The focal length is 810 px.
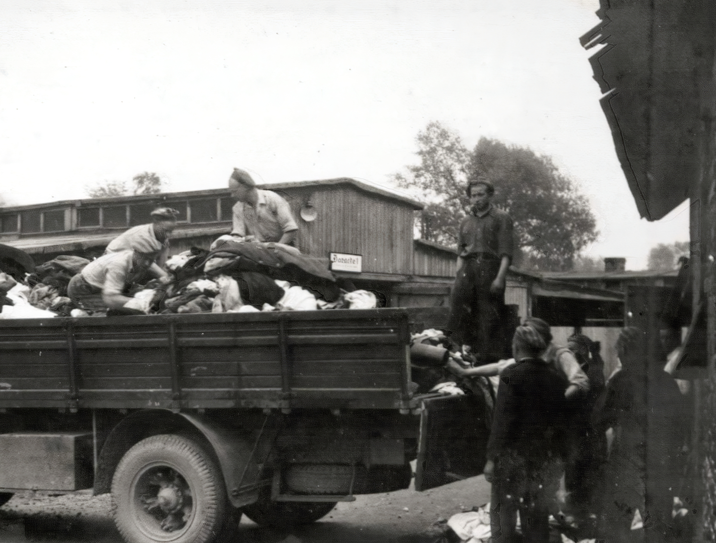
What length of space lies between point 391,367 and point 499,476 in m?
0.94

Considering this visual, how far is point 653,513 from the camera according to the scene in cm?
464

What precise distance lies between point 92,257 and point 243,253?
4125 millimetres

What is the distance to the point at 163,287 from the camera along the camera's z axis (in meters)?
6.24

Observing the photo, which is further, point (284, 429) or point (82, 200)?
point (82, 200)

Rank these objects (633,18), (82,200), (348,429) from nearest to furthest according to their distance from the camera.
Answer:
(633,18) → (348,429) → (82,200)

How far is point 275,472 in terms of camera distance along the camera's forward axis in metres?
5.54

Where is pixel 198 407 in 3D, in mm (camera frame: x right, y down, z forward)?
(-1095, 929, 5535)

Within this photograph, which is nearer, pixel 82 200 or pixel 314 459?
pixel 314 459

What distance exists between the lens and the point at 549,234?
20.1ft

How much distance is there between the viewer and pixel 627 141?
5.12 meters

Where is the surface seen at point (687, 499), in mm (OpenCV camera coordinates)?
(1829, 1265, 4503)

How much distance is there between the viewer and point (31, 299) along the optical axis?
693cm

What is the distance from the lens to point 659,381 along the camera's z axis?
4.64m

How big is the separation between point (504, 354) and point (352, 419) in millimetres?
1273

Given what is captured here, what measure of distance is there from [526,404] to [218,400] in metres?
2.06

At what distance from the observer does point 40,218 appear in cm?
1210

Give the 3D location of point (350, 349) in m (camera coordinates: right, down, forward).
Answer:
(-0.05, 0.50, 5.16)

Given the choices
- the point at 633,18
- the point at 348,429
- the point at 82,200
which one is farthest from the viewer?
the point at 82,200

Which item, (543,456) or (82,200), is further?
(82,200)

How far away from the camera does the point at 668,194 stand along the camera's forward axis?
4.92 meters

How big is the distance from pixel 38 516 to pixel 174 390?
2.75 m

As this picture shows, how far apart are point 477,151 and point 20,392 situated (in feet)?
12.7
